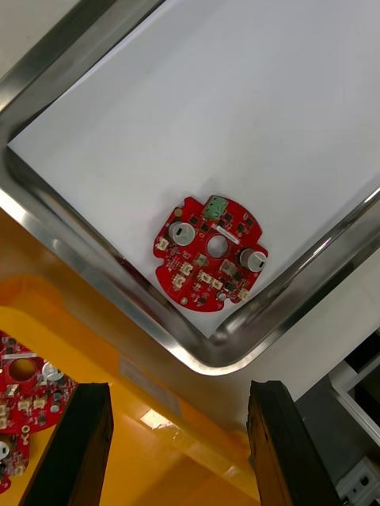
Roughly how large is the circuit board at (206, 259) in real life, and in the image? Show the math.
Physical size ≈ 9.1 cm
Edges: (183, 306), (235, 201)
Apparent size = sqrt((235 - 183)^2 + (306 - 201)^2) = 117 px
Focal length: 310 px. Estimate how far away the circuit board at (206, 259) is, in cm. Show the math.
Depth = focal length * physical size / apparent size = 310 * 9.1 / 117 = 24.1 cm
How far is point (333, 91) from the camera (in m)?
0.234
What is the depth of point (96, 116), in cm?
20.7
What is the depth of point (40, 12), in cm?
18.7
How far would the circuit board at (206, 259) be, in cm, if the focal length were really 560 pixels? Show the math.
Depth = focal length * physical size / apparent size = 560 * 9.1 / 117 = 43.6 cm
